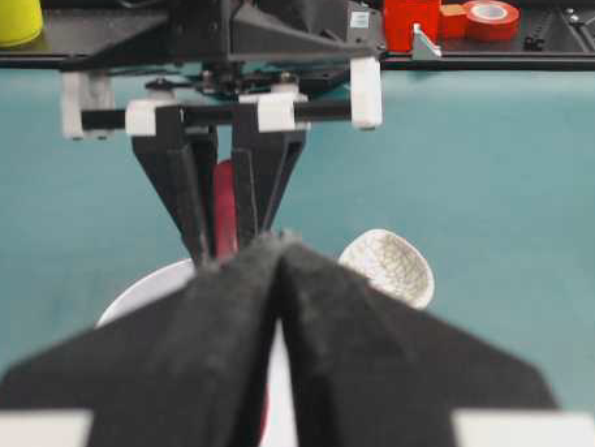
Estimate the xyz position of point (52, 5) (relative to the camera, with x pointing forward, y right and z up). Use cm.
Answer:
(87.8, -26.2, 23.3)

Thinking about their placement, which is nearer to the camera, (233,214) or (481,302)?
(233,214)

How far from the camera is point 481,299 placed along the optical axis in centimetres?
53.6

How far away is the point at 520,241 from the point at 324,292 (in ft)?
1.709

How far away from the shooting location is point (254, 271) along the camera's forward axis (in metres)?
0.097

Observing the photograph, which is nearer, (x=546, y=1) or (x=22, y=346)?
(x=22, y=346)

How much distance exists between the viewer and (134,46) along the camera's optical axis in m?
0.314

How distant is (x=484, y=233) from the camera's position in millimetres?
590

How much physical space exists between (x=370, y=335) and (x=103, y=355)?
2.3 cm

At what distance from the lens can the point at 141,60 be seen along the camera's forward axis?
0.313 metres

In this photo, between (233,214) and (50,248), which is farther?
(50,248)

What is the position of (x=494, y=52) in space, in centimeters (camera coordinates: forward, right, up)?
(80.2, 18.8, 16.3)

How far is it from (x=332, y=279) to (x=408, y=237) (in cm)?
50.0

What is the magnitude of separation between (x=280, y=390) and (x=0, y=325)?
0.601 ft

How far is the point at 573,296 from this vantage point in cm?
54.0

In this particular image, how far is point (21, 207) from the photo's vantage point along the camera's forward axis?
0.601m

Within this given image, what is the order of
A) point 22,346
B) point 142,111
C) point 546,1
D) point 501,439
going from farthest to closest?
point 546,1 → point 22,346 → point 142,111 → point 501,439

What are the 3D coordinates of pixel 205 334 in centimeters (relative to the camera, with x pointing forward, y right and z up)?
(7.2, -0.8, -1.0)

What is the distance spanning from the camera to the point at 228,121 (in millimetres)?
339

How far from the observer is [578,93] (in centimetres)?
74.7

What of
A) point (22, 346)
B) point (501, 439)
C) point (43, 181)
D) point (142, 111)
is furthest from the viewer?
point (43, 181)

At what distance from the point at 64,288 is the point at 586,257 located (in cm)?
35.1
